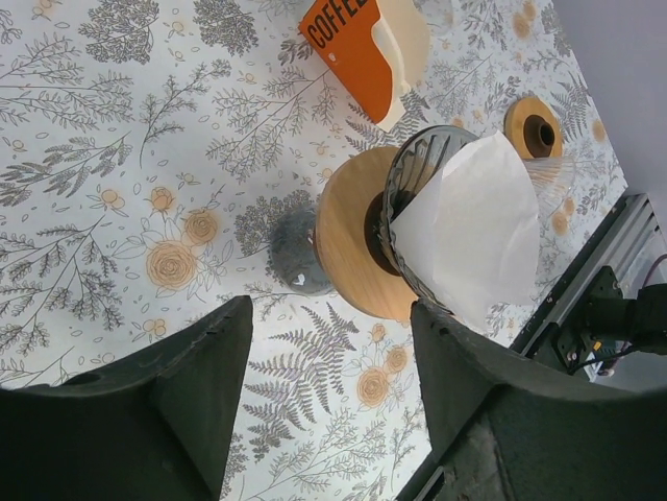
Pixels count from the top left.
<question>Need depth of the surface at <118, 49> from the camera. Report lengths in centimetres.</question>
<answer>Around 33.0 centimeters.</answer>
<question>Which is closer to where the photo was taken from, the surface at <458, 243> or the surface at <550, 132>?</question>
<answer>The surface at <458, 243>.</answer>
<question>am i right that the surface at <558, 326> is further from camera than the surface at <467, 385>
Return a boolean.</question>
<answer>True</answer>
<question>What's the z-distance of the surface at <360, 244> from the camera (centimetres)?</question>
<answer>Around 26.8 centimeters.</answer>
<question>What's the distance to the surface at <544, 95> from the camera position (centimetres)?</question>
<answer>Around 63.0 centimeters.</answer>
